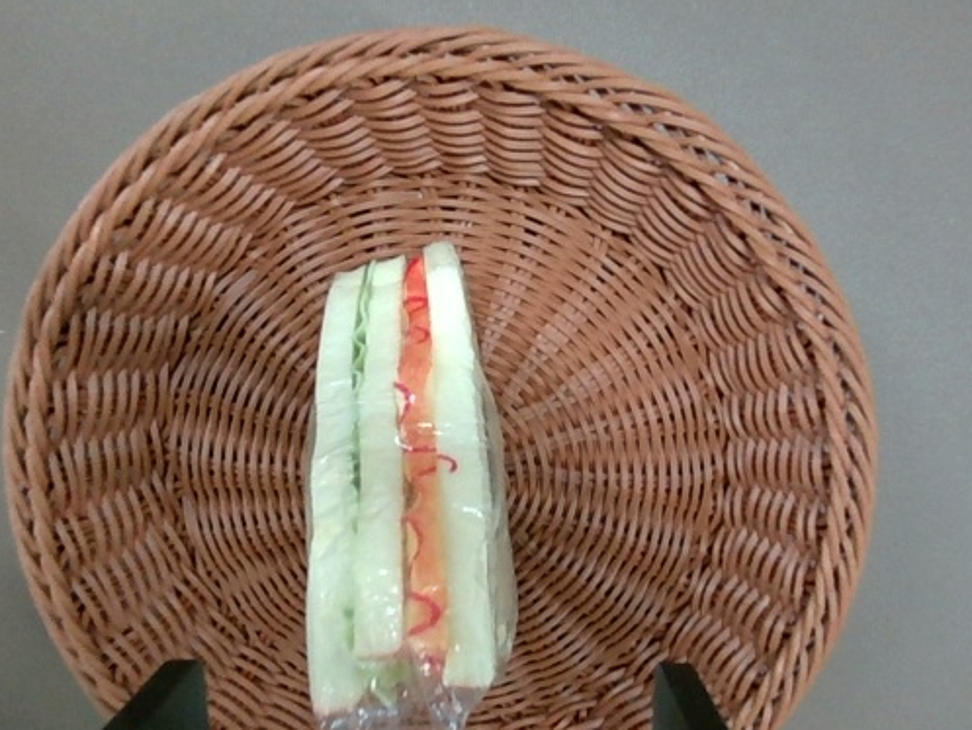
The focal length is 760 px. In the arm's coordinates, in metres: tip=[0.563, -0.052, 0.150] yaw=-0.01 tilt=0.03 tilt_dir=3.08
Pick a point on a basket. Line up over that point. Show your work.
Basket: pixel (675, 366)
Spot straight below the gripper: (445, 626)
Offset right in the picture ~ 0.078 m
Offset up in the picture ~ 0.055 m
Picture right, in the arm's axes = (cos(yaw), sin(yaw)) = (cos(-0.01), sin(-0.01)) = (1.000, -0.010)
Picture up, in the arm's axes = (-sin(yaw), cos(yaw)) = (0.010, 1.000)
Move = offset right * picture right + offset up * picture up = 0.078 * (1.000, -0.010) + 0.055 * (0.010, 1.000) = (0.079, 0.054) m
New position = tip + move = (0.563, -0.052) + (0.079, 0.054) = (0.642, 0.002) m
Distance to move = sqrt(0.079**2 + 0.054**2) = 0.096 m
Lined up already (within 0.02 m)? 0.096 >= 0.02, so no
